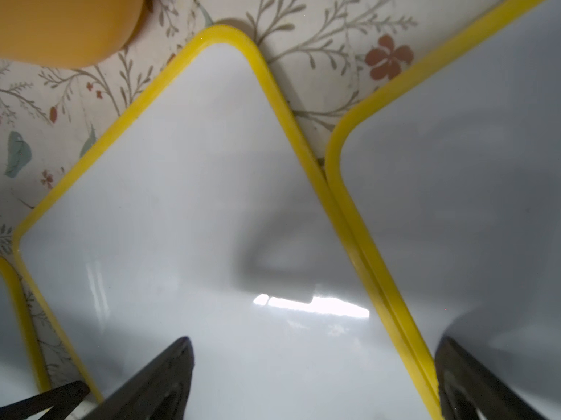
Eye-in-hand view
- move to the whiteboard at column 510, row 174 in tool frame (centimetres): 6.5 right, 6.2 up and 1.8 forward
